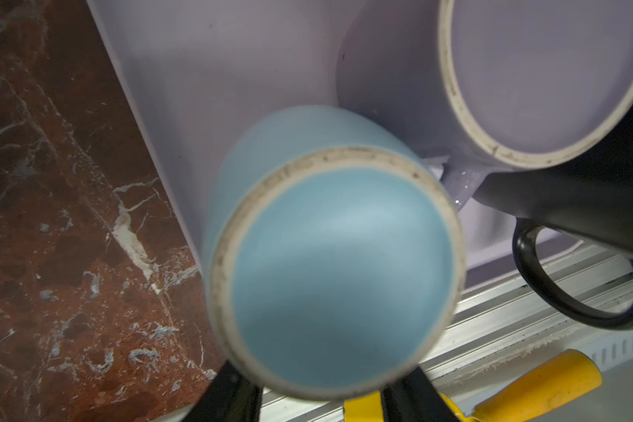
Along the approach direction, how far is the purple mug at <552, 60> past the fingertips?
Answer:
2.0cm
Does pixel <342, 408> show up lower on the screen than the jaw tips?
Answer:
yes
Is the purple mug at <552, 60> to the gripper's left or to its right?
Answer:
right
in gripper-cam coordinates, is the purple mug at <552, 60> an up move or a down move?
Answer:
up
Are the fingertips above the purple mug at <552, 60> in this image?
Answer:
no
